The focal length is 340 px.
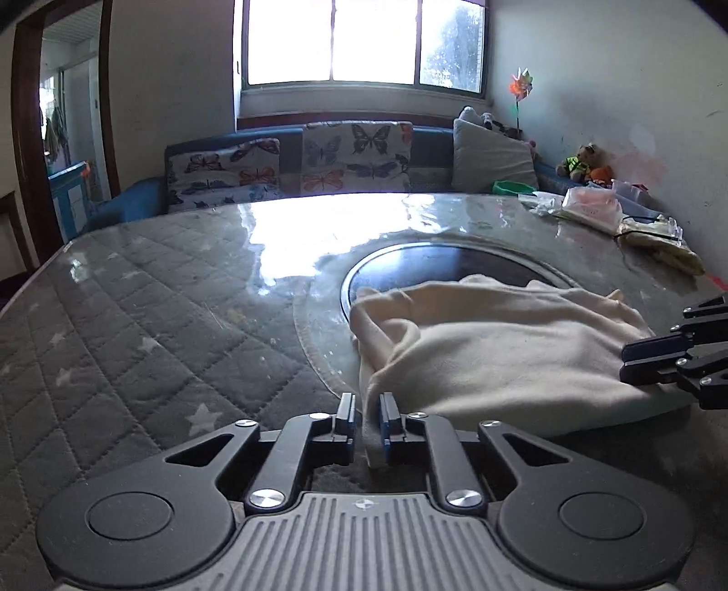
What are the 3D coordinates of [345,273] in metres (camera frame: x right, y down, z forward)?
(-0.021, -0.046, 0.334)

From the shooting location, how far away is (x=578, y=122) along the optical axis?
1.587 m

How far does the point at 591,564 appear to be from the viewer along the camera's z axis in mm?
33

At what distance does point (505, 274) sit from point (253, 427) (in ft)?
1.080

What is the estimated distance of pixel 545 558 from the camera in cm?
3.7

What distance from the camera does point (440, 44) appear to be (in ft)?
6.904

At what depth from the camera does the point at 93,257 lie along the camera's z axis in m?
0.373

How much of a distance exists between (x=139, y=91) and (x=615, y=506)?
7.440ft

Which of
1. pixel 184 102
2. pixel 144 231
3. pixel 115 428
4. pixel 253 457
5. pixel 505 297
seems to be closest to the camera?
pixel 253 457

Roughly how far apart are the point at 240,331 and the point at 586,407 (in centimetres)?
24.7

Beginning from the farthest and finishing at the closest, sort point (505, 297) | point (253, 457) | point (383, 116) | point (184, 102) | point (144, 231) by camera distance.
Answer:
point (383, 116), point (184, 102), point (144, 231), point (505, 297), point (253, 457)

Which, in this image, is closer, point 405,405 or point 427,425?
point 427,425

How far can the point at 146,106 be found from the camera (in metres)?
1.344

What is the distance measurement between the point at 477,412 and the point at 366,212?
1.297 ft

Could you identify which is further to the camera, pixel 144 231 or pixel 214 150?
pixel 214 150

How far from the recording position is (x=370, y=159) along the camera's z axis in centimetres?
167.4

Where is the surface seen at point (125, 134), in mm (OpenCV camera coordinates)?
(-1413, -1089, 1383)

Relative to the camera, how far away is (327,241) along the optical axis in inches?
15.63

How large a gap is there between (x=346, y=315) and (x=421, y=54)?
115.21 inches

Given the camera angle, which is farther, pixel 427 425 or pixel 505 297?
pixel 505 297

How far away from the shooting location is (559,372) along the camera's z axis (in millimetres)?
186

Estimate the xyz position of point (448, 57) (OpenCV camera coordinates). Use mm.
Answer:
(705, -2243, 2185)

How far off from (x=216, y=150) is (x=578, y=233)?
5.698 ft
